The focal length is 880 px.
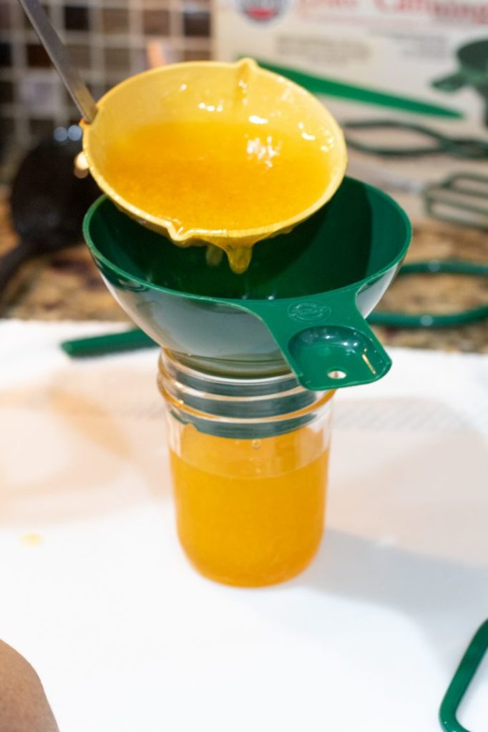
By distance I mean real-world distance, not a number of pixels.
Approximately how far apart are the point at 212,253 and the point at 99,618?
0.22 m

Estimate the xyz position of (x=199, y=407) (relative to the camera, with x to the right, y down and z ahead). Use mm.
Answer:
(-23, 22, 464)

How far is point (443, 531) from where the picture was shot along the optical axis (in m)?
0.54

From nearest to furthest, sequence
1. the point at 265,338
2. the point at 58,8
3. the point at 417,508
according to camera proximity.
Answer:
the point at 265,338
the point at 417,508
the point at 58,8

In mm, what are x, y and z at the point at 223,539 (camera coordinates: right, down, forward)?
(-11, 98, 496)

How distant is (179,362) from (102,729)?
0.18m

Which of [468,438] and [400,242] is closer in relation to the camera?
[400,242]

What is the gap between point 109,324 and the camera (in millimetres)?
749

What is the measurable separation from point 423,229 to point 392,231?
0.47m

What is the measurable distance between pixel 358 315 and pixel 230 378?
9 centimetres

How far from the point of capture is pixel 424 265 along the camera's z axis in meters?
0.85

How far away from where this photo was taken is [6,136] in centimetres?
112

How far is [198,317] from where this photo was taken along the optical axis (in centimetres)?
39

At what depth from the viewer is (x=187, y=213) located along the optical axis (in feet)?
1.55

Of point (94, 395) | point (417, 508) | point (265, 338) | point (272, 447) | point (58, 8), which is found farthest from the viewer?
point (58, 8)

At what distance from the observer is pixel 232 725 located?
0.42m

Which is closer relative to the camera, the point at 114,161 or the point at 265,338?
the point at 265,338

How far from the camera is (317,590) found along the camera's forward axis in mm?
506

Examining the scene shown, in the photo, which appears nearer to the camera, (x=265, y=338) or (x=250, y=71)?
(x=265, y=338)

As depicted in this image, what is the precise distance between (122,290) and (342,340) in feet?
0.36

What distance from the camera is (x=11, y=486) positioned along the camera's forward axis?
575mm

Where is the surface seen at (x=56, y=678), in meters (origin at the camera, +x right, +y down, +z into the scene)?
(-0.09, 0.16, 0.44)

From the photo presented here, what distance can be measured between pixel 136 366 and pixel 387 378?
0.20m
